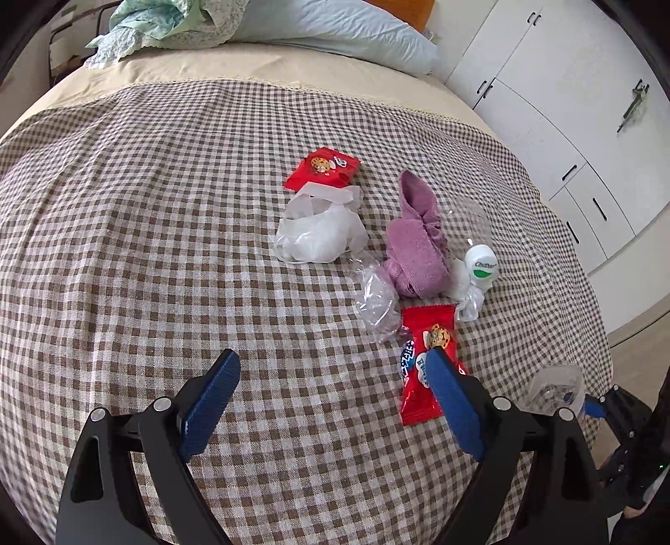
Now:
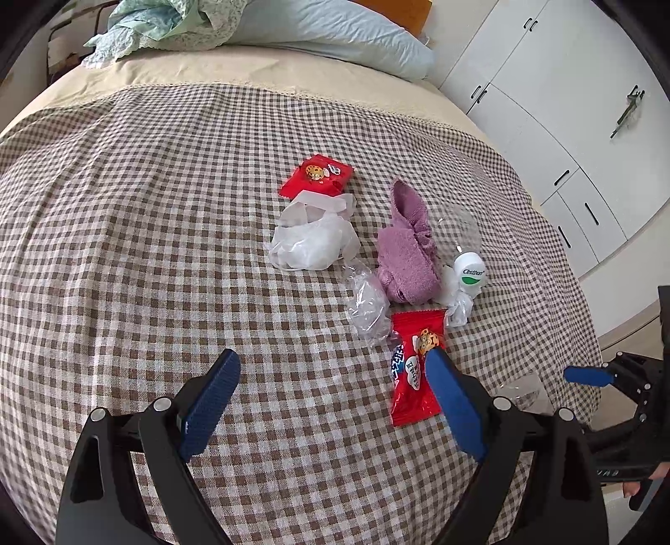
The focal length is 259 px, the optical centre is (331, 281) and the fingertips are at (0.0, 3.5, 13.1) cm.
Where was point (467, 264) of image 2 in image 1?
[478, 256]
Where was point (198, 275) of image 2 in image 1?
[200, 268]
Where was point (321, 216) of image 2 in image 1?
[327, 208]
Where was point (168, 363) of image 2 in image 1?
[168, 359]
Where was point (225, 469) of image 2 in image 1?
[225, 469]
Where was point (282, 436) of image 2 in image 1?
[285, 435]
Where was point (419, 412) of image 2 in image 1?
[430, 411]
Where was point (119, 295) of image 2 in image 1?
[119, 289]
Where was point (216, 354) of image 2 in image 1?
[218, 350]
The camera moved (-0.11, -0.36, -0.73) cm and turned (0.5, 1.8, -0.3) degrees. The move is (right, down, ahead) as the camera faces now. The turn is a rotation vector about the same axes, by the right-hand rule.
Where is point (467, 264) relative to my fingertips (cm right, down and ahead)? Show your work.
Same point in image 1: (478, 256)
Lens distortion: too large to triangulate
Depth ≈ 21.5 cm
Right of the camera ≈ 12.5 cm
Down from the camera ≈ -1.6 cm
From the fingertips = (right, down, depth) - fingertips = (12.5, -1.6, 21.5) - (0.0, 3.5, 13.1) = (12.5, -5.1, 8.4) cm
Between the fingers? no
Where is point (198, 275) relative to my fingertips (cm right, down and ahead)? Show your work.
Same point in image 1: (200, 268)
Lens distortion: small
Without the rotation = (200, 268) rotated by (-0.5, -1.8, 0.3) degrees = (190, 269)
Disparity in x = 190 - 198 = -8 px, too small to triangulate
Depth ≈ 17.9 cm
Right of the camera ≈ -10.2 cm
Down from the camera ≈ -0.5 cm
From the fingertips = (right, down, depth) - fingertips = (-10.2, -0.5, 17.9) - (0.0, 3.5, 13.1) = (-10.2, -4.0, 4.8) cm
Between the fingers? no
